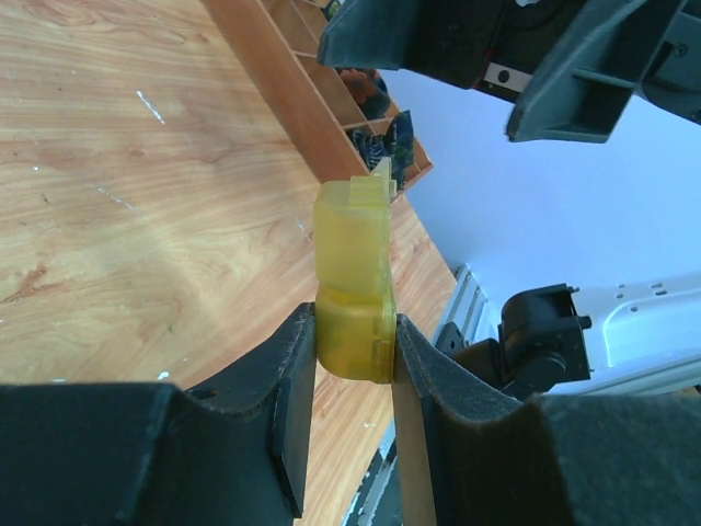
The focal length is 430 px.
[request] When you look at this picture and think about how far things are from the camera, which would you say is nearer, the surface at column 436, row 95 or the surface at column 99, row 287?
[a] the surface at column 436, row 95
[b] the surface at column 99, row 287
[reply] [b]
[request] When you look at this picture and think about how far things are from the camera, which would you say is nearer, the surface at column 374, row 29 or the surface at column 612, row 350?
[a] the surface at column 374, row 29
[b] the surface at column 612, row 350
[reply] [a]
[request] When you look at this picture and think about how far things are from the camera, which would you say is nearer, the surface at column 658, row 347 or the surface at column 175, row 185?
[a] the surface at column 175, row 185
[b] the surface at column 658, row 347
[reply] [a]
